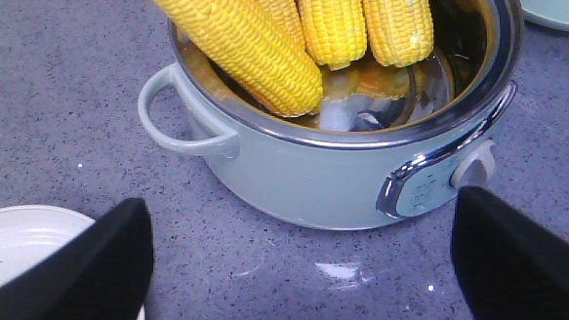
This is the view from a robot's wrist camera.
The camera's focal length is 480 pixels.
Relative to the end effector, the white plate located at (33, 229) falls on the left.
The up/down offset of the white plate located at (33, 229) from the tool axis, in the gripper frame, is 6 inches down.
Depth-wise, along the approach, the white plate located at (33, 229) lies in front of the fingers by 8 inches.
The distance from the camera to the pot is 11 inches.
